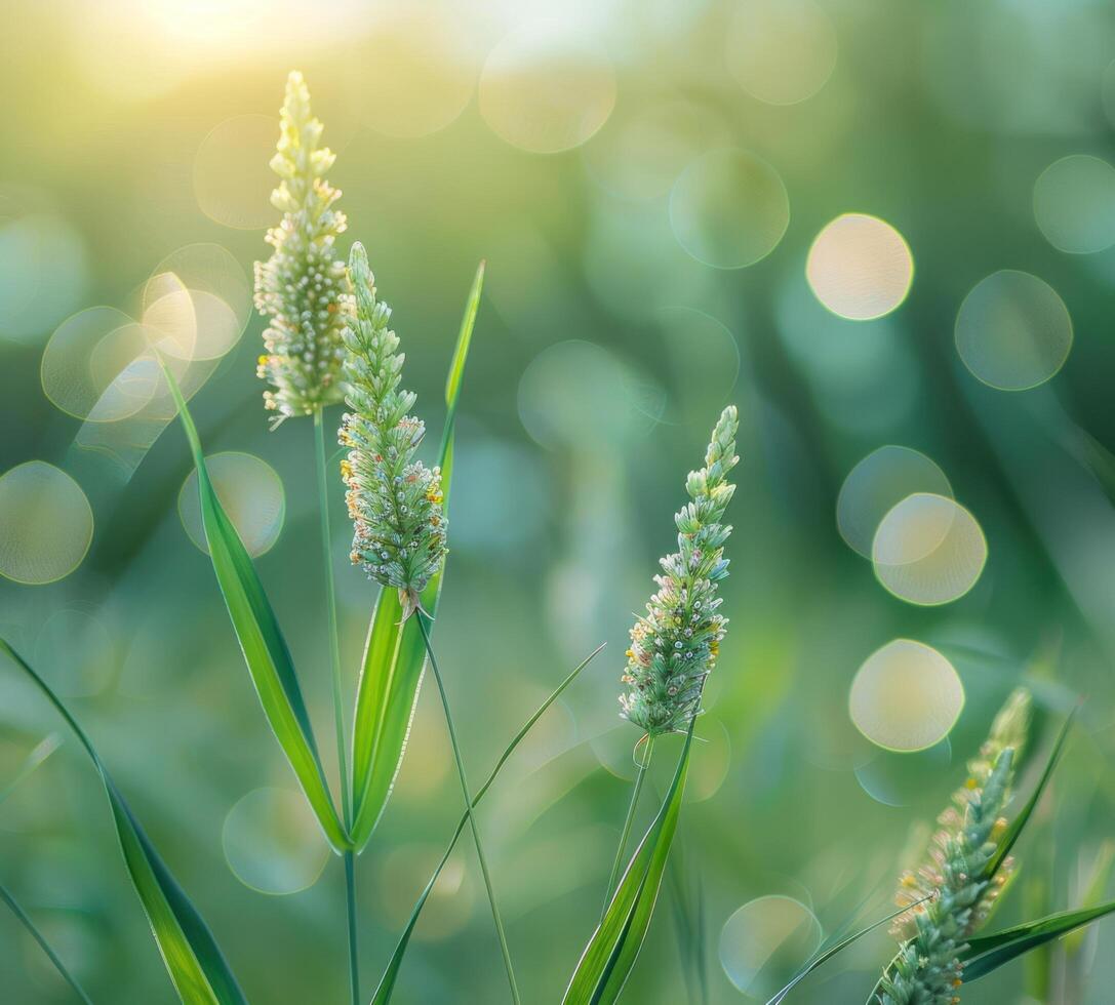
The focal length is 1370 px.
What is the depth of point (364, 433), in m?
0.227
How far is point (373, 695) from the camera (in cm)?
25.8
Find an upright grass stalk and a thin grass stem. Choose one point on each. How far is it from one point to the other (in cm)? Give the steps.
Upright grass stalk: at (680, 619), depth ≈ 22.7 cm
Thin grass stem: at (627, 825), depth ≈ 22.2 cm
Offset across the image ≈ 3.4 cm
Depth offset = 22.7 - 22.2 = 0.5 cm
Straight-line distance = √(offset across the image² + depth offset²) = √(3.4² + 0.5²) = 3.4 cm
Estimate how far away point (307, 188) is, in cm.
23.8
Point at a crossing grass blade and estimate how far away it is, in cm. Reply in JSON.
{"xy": [401, 641], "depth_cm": 26.0}
